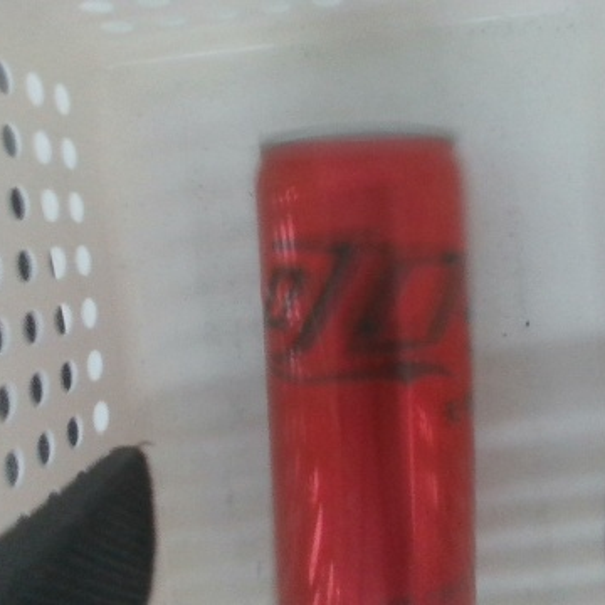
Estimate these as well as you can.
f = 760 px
(1) Tell me how much farther the gripper must advance to line up with the slim red can at pixel [362, 370].
Solution: approximately 2.5 inches
